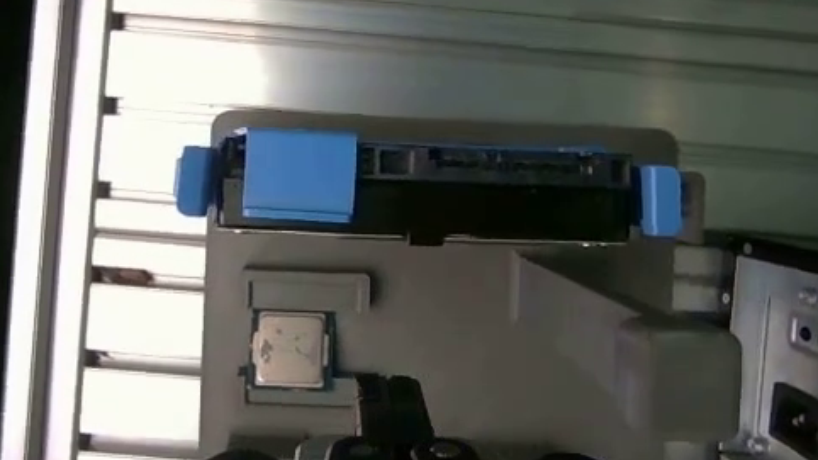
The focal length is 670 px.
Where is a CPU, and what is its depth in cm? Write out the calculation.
Position in the image: (294, 350)
Edges: (250, 351), (332, 354)
Apparent span = √((332 - 250)² + (354 - 351)²) = 82 px
Actual span ≈ 3.7 cm
Depth = focal length · actual span / apparent span = 670 · 3.7 / 82 = 30.2 cm
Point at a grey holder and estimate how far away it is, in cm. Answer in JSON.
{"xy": [470, 321], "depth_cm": 31.1}
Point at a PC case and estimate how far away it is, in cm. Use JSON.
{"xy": [803, 389], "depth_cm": 28.0}
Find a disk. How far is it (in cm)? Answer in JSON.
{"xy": [491, 189], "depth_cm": 16.3}
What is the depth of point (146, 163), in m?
0.316
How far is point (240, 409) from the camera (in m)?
0.307
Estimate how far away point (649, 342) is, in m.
0.173
